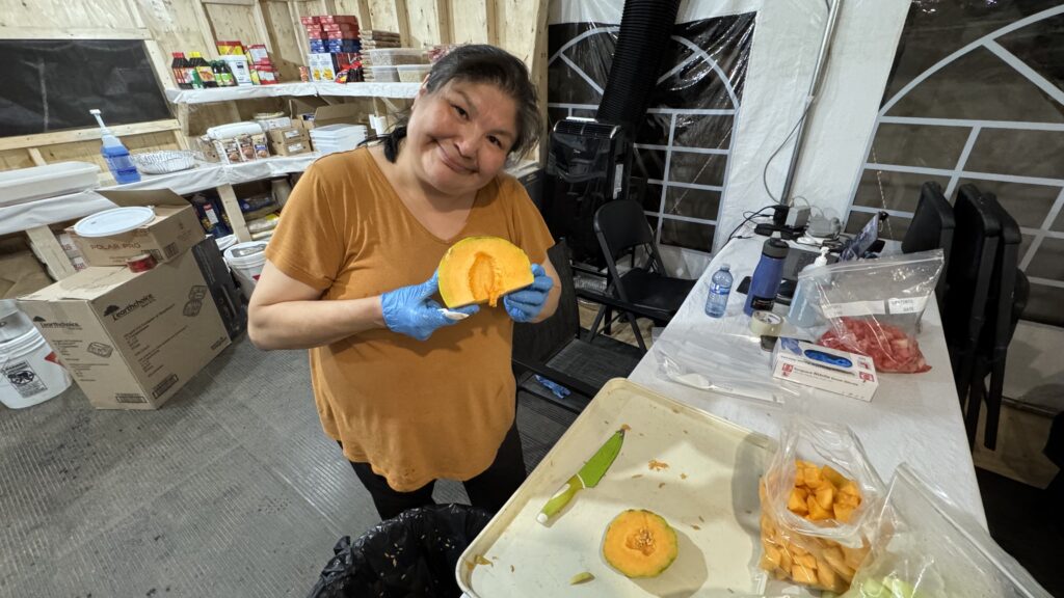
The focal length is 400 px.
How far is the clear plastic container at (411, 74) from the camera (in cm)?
255.1
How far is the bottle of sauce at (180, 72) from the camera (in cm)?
266.6
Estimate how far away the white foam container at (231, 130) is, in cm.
279.1
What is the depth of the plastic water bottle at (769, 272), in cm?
141.3
